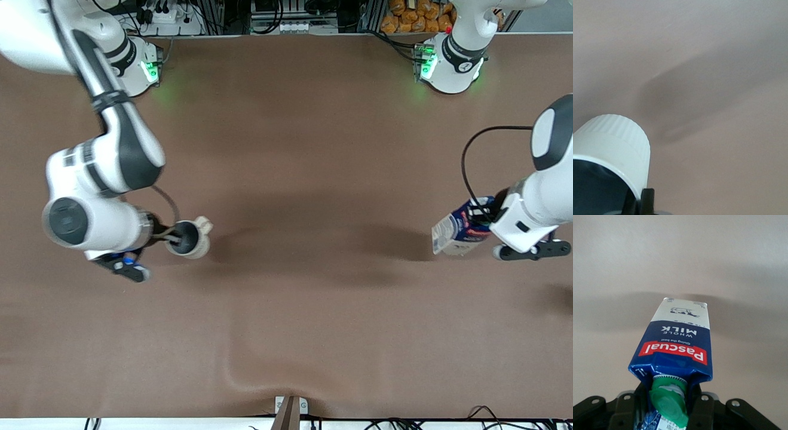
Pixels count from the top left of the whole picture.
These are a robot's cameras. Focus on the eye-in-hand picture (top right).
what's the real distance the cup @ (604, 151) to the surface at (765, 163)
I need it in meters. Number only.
0.301
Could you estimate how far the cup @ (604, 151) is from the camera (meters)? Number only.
0.140
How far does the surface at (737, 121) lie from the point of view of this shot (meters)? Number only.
0.344
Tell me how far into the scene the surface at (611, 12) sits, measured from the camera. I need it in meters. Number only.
0.276
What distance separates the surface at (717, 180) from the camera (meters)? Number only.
0.377
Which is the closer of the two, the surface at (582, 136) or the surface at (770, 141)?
surface at (582, 136)
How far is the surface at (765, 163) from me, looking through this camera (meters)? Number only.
0.374
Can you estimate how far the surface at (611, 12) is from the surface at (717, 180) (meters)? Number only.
0.293
